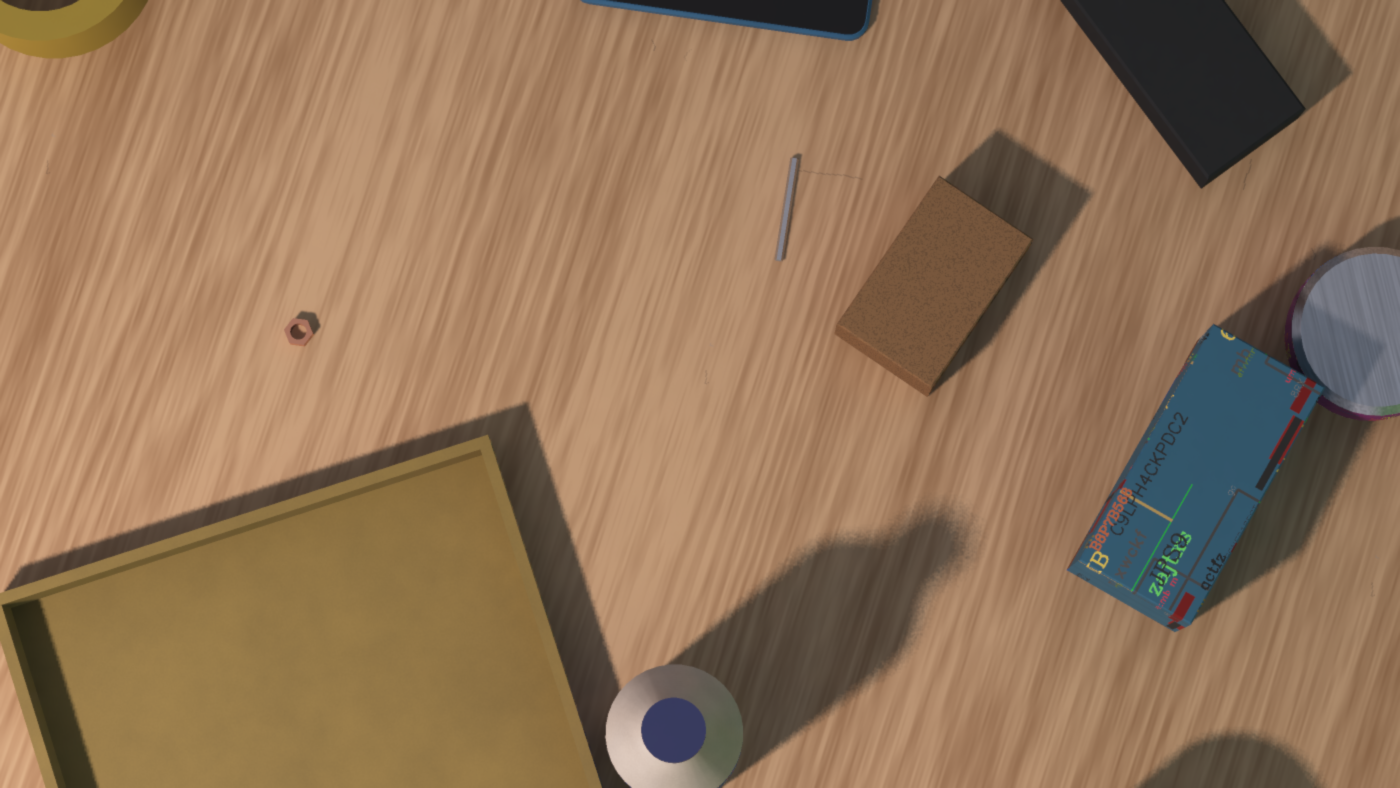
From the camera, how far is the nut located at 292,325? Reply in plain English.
Depth: 214 cm.
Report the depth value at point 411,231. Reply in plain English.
Roughly 215 cm from the viewpoint.
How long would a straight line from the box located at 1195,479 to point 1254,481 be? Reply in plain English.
The distance is about 3 cm.
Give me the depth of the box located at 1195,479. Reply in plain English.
206 cm from the camera.
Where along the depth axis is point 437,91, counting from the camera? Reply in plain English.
It's about 216 cm away.
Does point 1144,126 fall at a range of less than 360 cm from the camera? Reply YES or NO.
YES
